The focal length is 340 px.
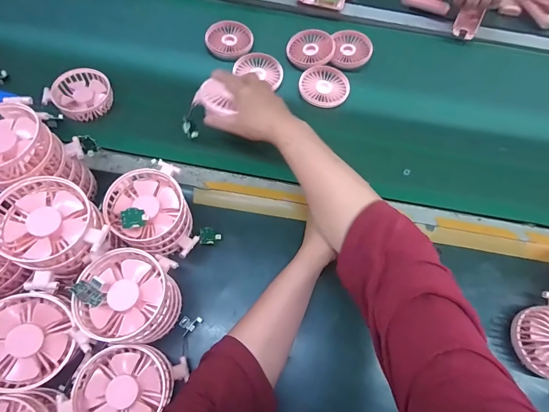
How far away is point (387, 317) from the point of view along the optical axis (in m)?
0.308

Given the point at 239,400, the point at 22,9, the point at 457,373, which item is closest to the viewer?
the point at 457,373

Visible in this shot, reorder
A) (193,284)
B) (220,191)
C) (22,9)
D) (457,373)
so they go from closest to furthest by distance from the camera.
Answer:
(457,373) < (193,284) < (220,191) < (22,9)

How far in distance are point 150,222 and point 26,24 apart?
1.672 ft

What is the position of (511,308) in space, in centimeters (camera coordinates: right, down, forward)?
(32.2, 14.1, 47.0)

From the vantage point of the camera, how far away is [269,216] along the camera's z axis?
0.495 meters

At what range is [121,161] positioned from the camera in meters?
0.528

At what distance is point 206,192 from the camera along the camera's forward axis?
0.509 metres

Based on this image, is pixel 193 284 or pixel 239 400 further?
pixel 193 284

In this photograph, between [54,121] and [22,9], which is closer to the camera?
[54,121]

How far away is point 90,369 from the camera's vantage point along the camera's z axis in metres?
0.354

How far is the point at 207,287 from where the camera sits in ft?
1.498

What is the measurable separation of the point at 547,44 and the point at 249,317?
0.834 meters

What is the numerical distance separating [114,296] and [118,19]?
2.051 feet

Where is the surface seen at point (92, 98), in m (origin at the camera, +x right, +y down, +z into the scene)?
(-0.304, -0.179, 0.556)

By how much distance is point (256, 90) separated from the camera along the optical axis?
477mm

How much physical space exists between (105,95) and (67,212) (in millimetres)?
285

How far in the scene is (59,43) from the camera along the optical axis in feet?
2.139

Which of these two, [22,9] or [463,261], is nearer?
[463,261]

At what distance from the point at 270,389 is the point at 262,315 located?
0.079 metres

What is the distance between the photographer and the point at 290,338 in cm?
41.1

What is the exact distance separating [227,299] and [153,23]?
61.3 cm

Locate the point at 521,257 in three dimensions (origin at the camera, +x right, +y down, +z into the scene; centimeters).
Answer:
(35.1, 7.5, 49.4)
